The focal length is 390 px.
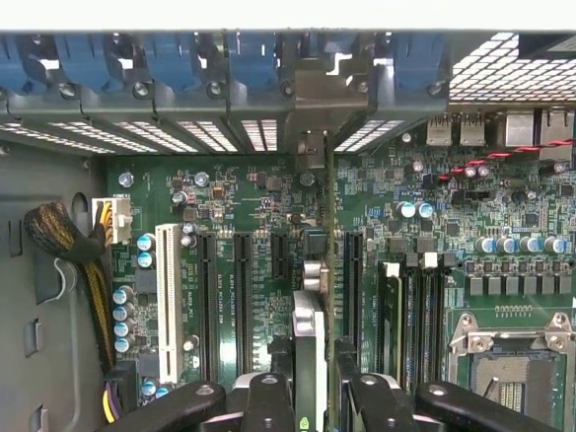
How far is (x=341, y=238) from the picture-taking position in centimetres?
21.9

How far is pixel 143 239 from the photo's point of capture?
21.1 cm

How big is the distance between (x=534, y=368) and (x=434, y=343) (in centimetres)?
6.2

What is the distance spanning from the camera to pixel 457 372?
0.224m

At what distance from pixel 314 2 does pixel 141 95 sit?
2.39 inches

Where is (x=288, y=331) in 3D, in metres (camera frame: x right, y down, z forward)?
(0.000, 0.066, 0.221)

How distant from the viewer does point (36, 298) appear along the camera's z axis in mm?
163

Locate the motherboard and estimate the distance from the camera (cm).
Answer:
(242,207), 21.8 cm

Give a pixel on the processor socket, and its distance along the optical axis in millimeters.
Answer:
[514,361], 223 millimeters

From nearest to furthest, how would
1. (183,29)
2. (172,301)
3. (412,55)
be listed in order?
(183,29) → (412,55) → (172,301)

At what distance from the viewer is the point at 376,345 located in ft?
0.731

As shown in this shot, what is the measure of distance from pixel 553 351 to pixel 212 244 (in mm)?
209

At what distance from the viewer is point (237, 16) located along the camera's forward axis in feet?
0.215

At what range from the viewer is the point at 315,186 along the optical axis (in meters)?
0.219

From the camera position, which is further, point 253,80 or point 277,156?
point 277,156

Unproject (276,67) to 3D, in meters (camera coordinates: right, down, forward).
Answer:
(-0.003, -0.039, 0.101)

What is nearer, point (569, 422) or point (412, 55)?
point (412, 55)

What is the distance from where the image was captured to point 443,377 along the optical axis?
22.3 cm

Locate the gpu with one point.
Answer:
(308, 327)

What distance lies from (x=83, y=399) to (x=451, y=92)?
9.12 inches
